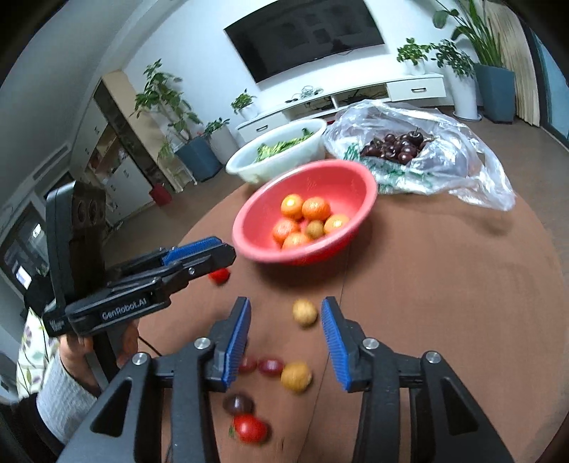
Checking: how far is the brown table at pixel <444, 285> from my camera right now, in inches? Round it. 7 inches.
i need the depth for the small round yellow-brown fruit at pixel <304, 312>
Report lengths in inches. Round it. 8 inches.
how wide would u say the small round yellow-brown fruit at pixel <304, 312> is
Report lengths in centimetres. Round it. 3 centimetres.
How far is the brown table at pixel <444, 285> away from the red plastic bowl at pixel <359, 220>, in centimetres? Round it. 11 centimetres.
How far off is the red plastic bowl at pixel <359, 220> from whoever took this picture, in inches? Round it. 8 inches.
